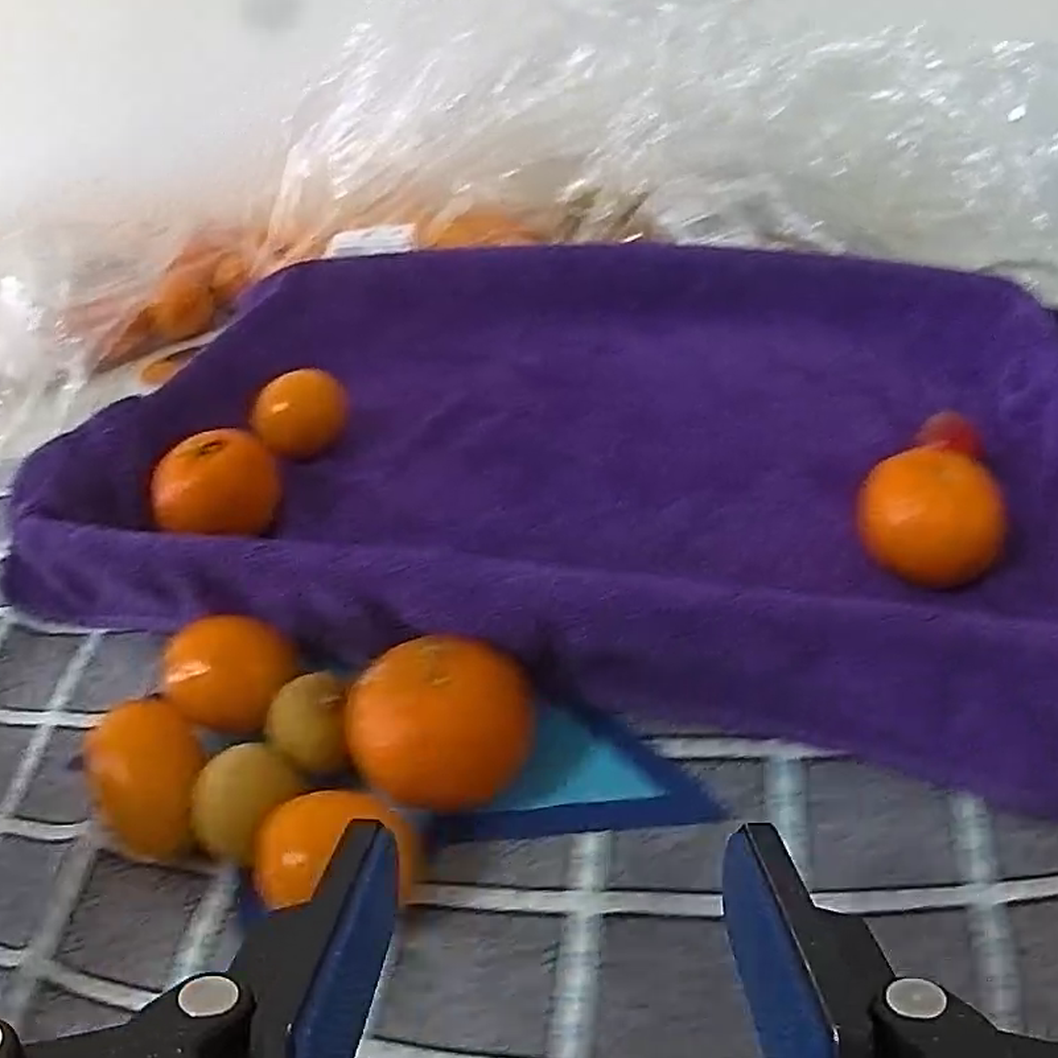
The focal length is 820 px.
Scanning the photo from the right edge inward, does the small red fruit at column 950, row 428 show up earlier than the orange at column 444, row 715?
yes
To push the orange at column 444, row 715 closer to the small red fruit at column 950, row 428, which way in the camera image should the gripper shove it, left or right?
right
